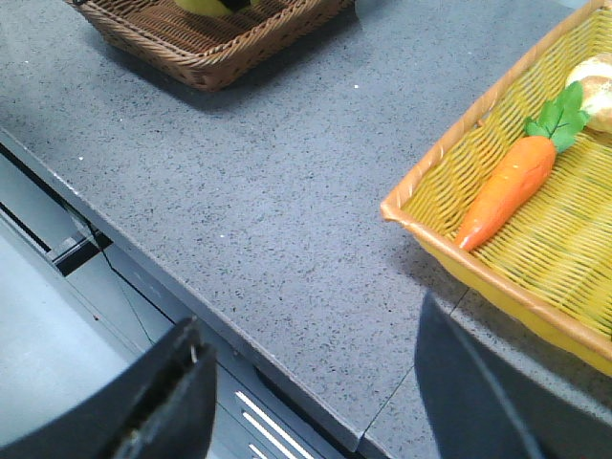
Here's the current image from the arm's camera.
point <380, 281> camera depth	36.1 cm.
point <370, 59> camera depth	54.8 cm.
point <369, 368> camera depth	31.8 cm.
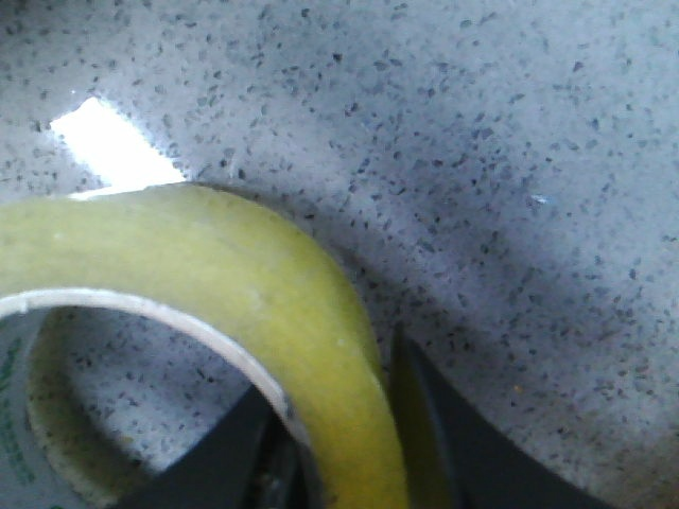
point <195, 351> camera depth	14.8 cm.
point <120, 334> camera depth	14.6 cm.
point <653, 176> camera depth	14.8 cm.
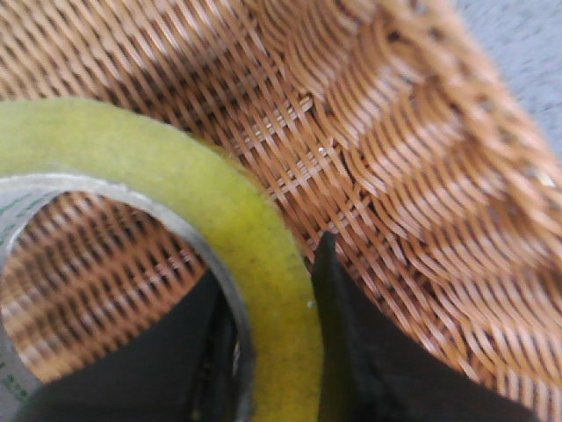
point <25, 251> camera depth	17.9 cm.
point <48, 78> camera depth	18.2 cm.
point <147, 39> camera depth	18.0 cm.
